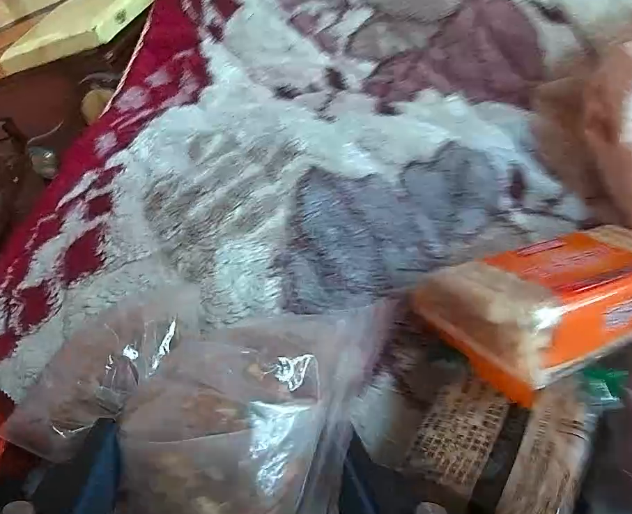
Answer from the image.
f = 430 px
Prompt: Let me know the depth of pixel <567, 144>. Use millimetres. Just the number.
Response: 221

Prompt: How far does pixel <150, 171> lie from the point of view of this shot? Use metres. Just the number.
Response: 0.208

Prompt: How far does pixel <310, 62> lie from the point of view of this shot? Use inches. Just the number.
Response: 10.3

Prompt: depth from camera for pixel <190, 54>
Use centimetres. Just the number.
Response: 28.4

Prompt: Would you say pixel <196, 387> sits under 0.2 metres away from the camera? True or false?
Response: true

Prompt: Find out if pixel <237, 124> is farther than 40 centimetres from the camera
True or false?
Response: false

